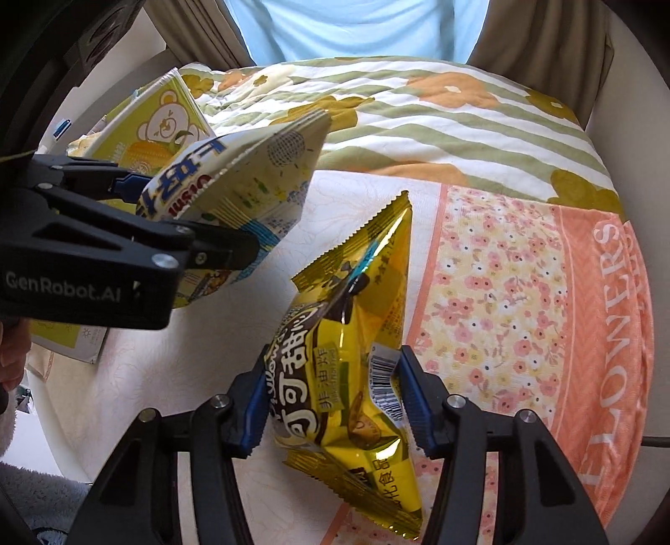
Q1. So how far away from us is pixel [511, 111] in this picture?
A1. 0.442 m

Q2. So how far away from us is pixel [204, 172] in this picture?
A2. 0.079 m

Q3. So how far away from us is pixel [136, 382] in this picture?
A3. 0.143 m

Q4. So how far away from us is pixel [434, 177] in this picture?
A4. 0.389 m

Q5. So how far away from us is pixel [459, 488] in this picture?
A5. 0.039 m

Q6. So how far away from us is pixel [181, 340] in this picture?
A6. 0.150 m

